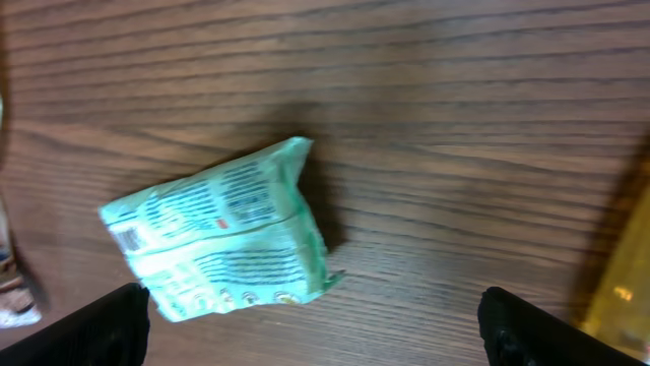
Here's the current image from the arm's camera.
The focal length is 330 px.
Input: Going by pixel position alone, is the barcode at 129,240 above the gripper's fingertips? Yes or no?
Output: yes
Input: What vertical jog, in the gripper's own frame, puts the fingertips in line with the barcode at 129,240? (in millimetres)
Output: down 24 mm
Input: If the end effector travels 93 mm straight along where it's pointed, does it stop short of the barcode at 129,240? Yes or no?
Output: no
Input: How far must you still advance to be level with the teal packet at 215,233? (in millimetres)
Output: 55 mm
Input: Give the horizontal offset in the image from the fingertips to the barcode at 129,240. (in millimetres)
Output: left 97 mm
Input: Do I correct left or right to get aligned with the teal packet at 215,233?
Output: left
